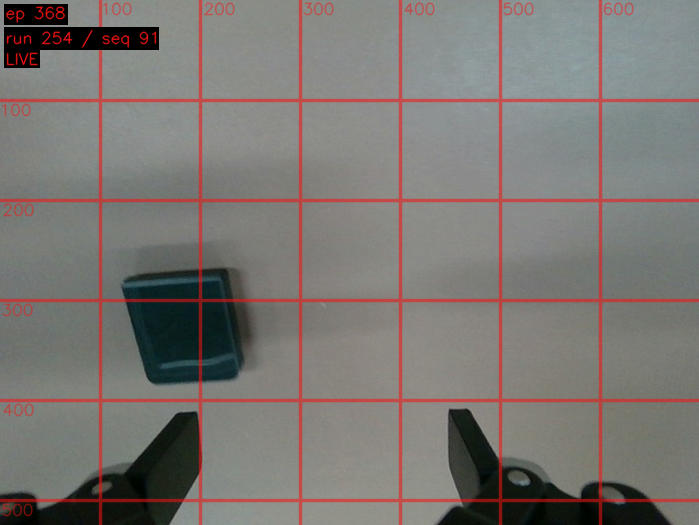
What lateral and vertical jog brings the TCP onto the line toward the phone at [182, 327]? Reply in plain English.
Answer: To aim the arm at the phone at [182, 327], jog it 10.7 cm left and 0.0 cm up.
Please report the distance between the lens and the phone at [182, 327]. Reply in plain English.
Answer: The camera is separated from the phone at [182, 327] by 29.5 cm.
